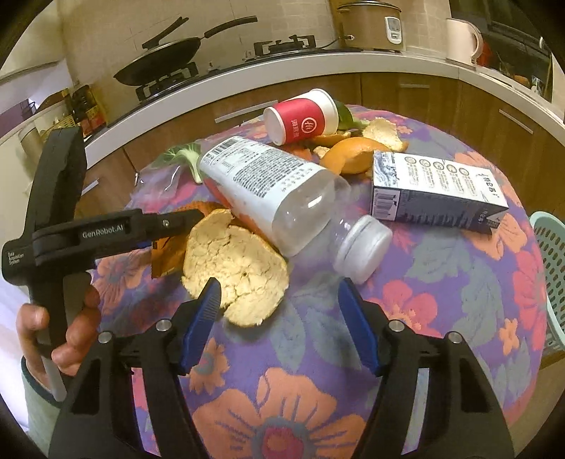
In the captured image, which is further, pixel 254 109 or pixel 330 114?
pixel 254 109

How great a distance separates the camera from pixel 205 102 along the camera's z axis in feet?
1.231

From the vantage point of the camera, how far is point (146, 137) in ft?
1.261

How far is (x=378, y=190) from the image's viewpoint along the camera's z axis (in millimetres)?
152

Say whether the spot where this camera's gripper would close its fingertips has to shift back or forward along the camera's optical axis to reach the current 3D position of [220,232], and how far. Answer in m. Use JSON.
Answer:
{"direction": "forward", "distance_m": 0.033}

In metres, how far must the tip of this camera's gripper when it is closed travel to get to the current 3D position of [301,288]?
0.027

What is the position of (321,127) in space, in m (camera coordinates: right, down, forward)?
(0.048, -0.123, 0.241)

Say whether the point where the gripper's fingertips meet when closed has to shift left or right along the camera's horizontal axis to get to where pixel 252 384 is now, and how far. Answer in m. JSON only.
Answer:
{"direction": "left", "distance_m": 0.020}

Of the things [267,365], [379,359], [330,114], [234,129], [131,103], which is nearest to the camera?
[379,359]

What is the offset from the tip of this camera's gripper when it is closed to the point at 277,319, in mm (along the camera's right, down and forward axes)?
(-4, 25, 12)

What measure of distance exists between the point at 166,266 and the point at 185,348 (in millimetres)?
112

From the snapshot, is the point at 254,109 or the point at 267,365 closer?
the point at 267,365

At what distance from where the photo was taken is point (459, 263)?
12.9 cm

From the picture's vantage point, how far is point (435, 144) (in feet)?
0.772

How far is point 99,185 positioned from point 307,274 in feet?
1.848

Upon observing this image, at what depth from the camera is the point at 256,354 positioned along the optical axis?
0.126 m

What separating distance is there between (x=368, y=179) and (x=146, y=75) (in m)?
0.707

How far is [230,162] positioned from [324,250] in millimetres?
104

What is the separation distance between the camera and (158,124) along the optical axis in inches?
14.66

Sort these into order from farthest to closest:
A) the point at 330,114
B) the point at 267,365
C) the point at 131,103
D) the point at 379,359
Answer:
the point at 131,103
the point at 330,114
the point at 267,365
the point at 379,359

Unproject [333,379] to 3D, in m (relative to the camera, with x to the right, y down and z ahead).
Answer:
(0.031, 0.090, 0.106)

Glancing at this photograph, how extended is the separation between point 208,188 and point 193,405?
187 millimetres

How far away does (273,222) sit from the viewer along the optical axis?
13.3 cm

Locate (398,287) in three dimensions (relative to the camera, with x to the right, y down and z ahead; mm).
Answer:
(82, 41, 134)

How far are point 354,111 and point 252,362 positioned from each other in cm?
40.3

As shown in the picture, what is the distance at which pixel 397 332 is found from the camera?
0.224ft

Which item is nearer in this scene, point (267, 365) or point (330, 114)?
point (267, 365)
